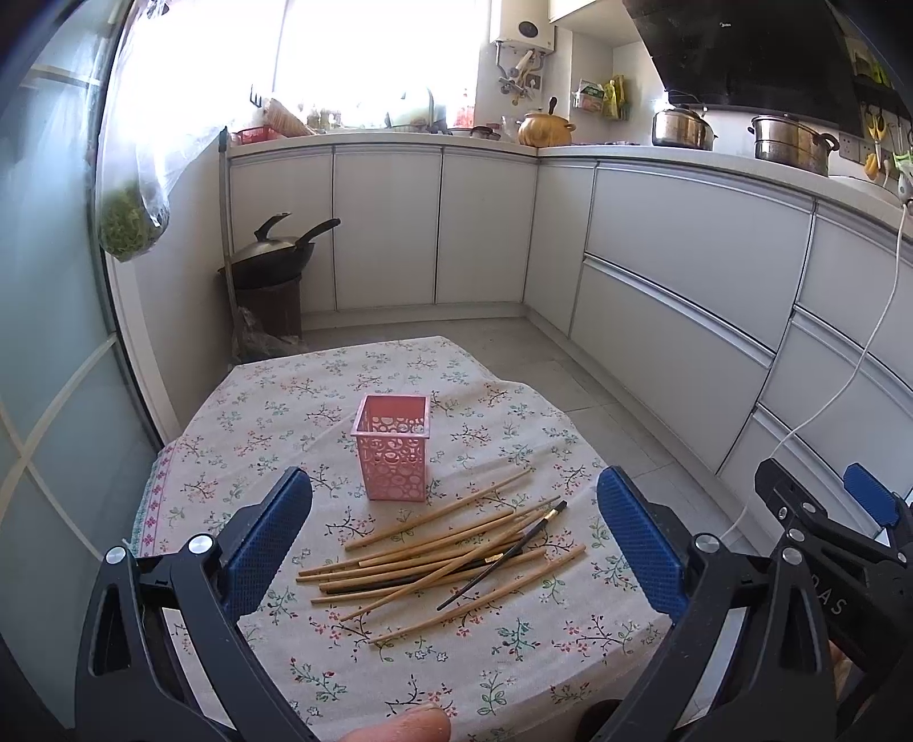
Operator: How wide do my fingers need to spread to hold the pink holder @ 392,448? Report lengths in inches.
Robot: I'd estimate 2.8 in.
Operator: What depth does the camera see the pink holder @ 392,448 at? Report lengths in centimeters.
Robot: Its depth is about 34.0 cm.
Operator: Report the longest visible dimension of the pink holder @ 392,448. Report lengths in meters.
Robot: That's around 0.121 m.
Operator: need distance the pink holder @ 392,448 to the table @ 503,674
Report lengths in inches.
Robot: Around 9.5 in.
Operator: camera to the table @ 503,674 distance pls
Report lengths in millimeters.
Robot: About 211 mm from the camera.
